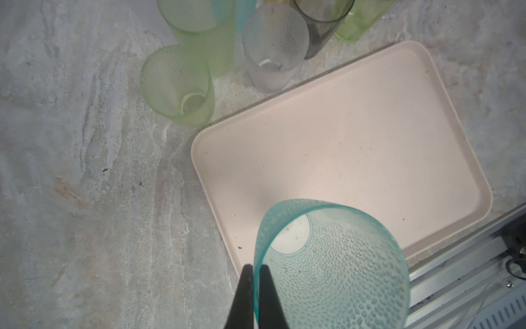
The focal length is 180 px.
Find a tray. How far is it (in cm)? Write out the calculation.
Location: (359, 141)
Edges: (220, 231), (460, 124)
Size in the image = sqrt((460 - 220)^2 + (231 - 124)^2) = 263 px
Real size: about 38.7 cm
Distance from the camera = focal length * real size / size in the image = 180 * 38.7 / 263 = 26.5 cm
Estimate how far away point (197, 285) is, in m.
0.26
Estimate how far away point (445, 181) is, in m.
0.28
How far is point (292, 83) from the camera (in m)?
0.28
